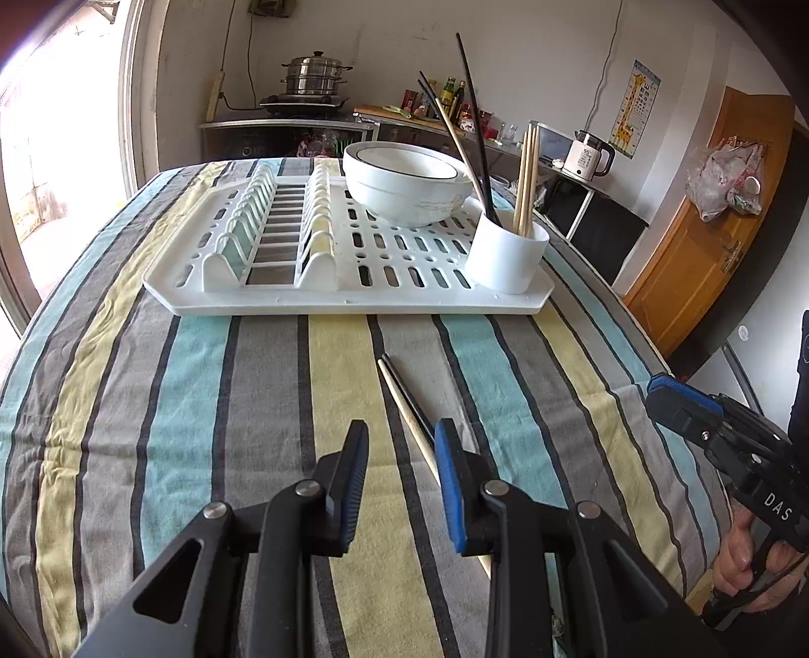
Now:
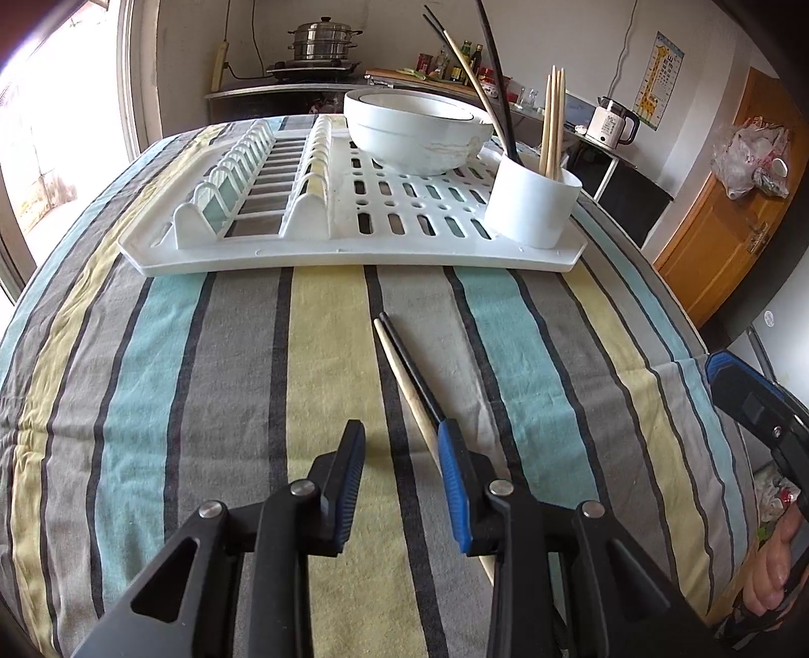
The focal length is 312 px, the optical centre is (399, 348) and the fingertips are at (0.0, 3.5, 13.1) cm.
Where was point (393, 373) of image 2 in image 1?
[395, 402]
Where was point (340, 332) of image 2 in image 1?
[351, 370]
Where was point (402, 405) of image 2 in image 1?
[403, 426]
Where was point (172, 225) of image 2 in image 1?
[196, 269]
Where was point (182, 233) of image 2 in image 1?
[209, 278]
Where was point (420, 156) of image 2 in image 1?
[411, 213]
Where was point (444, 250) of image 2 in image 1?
[431, 301]
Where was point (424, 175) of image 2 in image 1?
[413, 227]
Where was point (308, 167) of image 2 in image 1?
[314, 221]
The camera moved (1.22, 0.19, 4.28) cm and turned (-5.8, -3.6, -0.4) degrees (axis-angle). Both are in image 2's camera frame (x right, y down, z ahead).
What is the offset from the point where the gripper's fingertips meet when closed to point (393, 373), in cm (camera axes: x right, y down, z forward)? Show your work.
Match in image 1: (395, 402)
Lens distortion: small
With the camera's turn undone = (395, 402) rotated by (5.8, 3.6, 0.4) degrees = (414, 370)
Shift in x = 414 − 393 = 21 px
Pixels from centre = 414 − 399 = 15 px
Depth = (focal length × move right − pixels from centre × move ahead) ÷ shift = (312 × 1.22 − 15 × 4.28) ÷ 21 = (380.64 − 64.2) ÷ 21 = 316.44 ÷ 21 = 15.1 cm
Right of the camera = (x − centre x) × depth ÷ focal length = (393 − 399) × 15.1 ÷ 312 = -0.3 cm
Down from the camera = (y − centre y) × depth ÷ focal length = (373 − 348) × 15.1 ÷ 312 = 1.2 cm
Offset = (right, down, depth) − fingertips = (-0.3, 1.2, 15.1) − (0.0, 3.5, 13.1) = (-0.3, -2.3, 2.0) cm
If I closed now, would that point be between the fingertips? no
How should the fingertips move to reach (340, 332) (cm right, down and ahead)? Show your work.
Match in image 1: (351, 370)
Lens distortion: small
With the camera's turn undone = (351, 370) rotated by (5.8, 3.6, 0.4) degrees = (371, 338)
Shift in x = 371 − 340 = 31 px
Pixels from centre = 371 − 399 = -28 px
Depth = (focal length × move right − pixels from centre × move ahead) ÷ shift = (312 × 1.22 − (-28) × 4.28) ÷ 31 = (380.64 − (-119.84)) ÷ 31 = 500.48 ÷ 31 = 16.1 cm
Right of the camera = (x − centre x) × depth ÷ focal length = (340 − 399) × 16.1 ÷ 312 = -3.0 cm
Down from the camera = (y − centre y) × depth ÷ focal length = (332 − 348) × 16.1 ÷ 312 = -0.8 cm
Offset = (right, down, depth) − fingertips = (-3.0, -0.8, 16.1) − (0.0, 3.5, 13.1) = (-3.0, -4.3, 3.0) cm
If I closed now, would that point be between the fingertips? no
